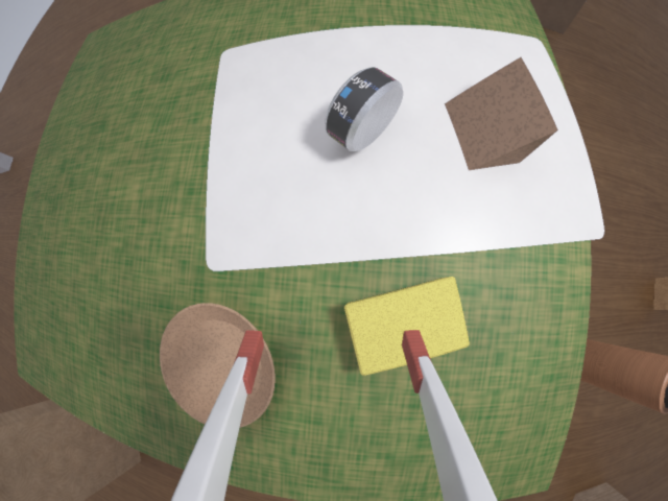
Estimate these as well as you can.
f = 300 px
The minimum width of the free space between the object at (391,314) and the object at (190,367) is 8 centimetres.
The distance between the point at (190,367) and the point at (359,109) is 32 centimetres.
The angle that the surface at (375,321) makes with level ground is 0°.
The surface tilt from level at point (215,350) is 0°.
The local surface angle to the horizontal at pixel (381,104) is 89°.
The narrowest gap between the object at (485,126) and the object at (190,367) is 28 centimetres.
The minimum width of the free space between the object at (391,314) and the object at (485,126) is 12 centimetres.
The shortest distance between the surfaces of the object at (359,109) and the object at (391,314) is 14 centimetres.
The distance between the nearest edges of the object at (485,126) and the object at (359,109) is 7 centimetres.
